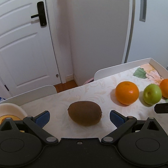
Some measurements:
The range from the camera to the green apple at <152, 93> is 7.3 inches.
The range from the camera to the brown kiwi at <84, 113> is 6.7 inches.
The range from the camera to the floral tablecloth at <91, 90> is 9.8 inches.
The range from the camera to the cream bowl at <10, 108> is 6.9 inches.
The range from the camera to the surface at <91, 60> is 26.5 inches.
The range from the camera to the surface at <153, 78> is 11.3 inches.
